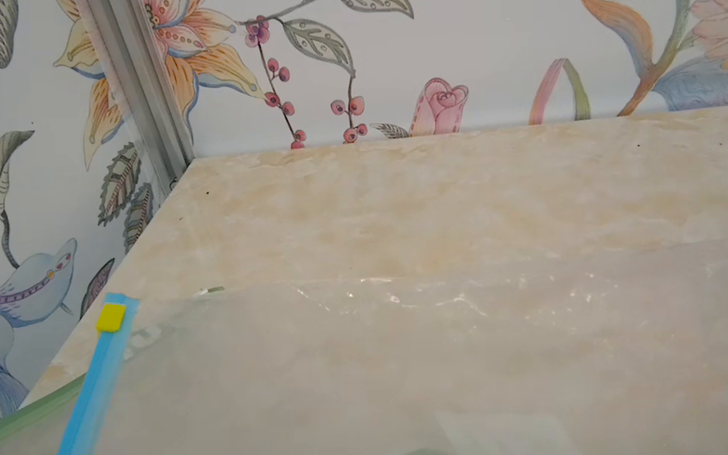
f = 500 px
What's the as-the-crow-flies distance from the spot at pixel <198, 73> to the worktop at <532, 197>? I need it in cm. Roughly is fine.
32 centimeters
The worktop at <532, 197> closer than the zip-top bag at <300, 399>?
no
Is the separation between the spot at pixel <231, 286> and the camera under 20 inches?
yes
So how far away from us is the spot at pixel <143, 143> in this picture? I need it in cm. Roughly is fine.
49 centimeters
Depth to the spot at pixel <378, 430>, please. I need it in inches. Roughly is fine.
9 inches
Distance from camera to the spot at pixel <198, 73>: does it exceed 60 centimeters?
no
